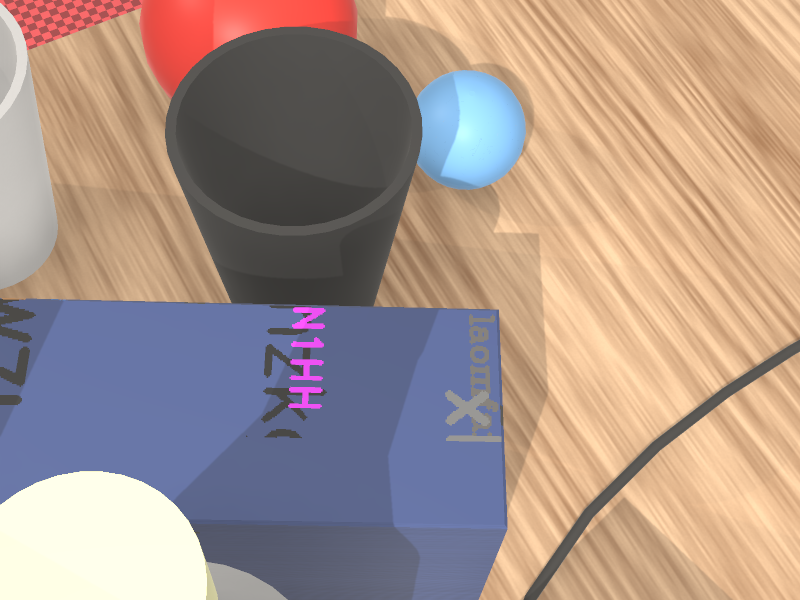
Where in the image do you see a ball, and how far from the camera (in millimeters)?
[469,129], 410 millimeters

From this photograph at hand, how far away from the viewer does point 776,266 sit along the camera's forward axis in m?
0.435

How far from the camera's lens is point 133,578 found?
0.462ft

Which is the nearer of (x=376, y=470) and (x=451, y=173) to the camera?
(x=376, y=470)

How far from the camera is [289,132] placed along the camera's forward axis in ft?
1.267

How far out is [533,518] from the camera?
386 millimetres

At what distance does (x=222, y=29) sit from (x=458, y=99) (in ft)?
0.273

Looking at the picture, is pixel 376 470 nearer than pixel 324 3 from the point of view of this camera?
Yes

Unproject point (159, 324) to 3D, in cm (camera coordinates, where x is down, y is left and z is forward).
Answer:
(0.6, 6.3, 31.0)

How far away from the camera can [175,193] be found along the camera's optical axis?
1.439 feet

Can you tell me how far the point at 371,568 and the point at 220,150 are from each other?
0.139m

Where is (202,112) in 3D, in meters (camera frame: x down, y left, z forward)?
(-0.056, 0.059, 0.354)

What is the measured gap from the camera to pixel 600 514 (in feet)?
1.273

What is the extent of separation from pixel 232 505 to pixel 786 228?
0.252m

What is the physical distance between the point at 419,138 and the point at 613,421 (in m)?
0.128

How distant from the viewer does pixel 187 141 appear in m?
0.347

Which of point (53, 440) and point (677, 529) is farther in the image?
point (677, 529)

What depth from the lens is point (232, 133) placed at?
37.4 cm
